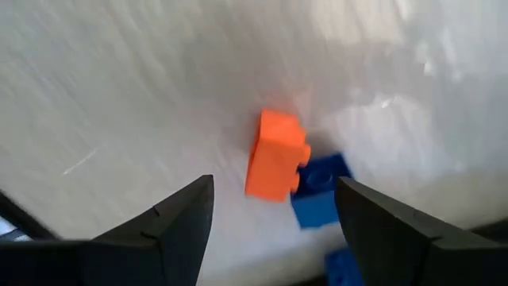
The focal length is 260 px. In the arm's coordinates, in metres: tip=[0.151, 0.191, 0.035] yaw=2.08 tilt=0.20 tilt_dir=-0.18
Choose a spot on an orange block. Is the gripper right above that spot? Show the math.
Orange block: at (276, 155)
Spot straight below the gripper: (283, 143)
Offset right in the image ≈ -0.001 m
Offset up in the image ≈ 0.010 m, ignoring height (the point only appears below the landing spot because of the viewpoint)
Image right, in the arm's axes = (cos(yaw), sin(yaw)) = (cos(2.08), sin(2.08)) = (-0.487, 0.873)
Image up, in the arm's axes = (-sin(yaw), cos(yaw)) = (-0.873, -0.487)
Move = offset right × image right + offset up × image up = -0.001 × (-0.487, 0.873) + 0.010 × (-0.873, -0.487) = (-0.008, -0.006) m
Goal = tip + move = (0.151, 0.191) + (-0.008, -0.006) = (0.143, 0.185) m
Length of the move = √((-0.008)² + (-0.006)²) = 0.010 m
Lined up (within 0.02 m)? 0.010 < 0.02, so yes
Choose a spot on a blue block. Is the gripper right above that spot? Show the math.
Blue block: at (318, 189)
Spot straight below the gripper: (283, 143)
Offset right in the image ≈ 0.019 m
Offset up in the image ≈ -0.013 m
Image right, in the arm's axes = (cos(yaw), sin(yaw)) = (cos(2.08), sin(2.08)) = (-0.487, 0.873)
Image up, in the arm's axes = (-sin(yaw), cos(yaw)) = (-0.873, -0.487)
Move = offset right × image right + offset up × image up = 0.019 × (-0.487, 0.873) + (-0.013) × (-0.873, -0.487) = (0.002, 0.023) m
Goal = tip + move = (0.151, 0.191) + (0.002, 0.023) = (0.153, 0.214) m
Length of the move = √(0.002² + 0.023²) = 0.023 m
Lined up (within 0.02 m)? 0.023 ≥ 0.02, so no
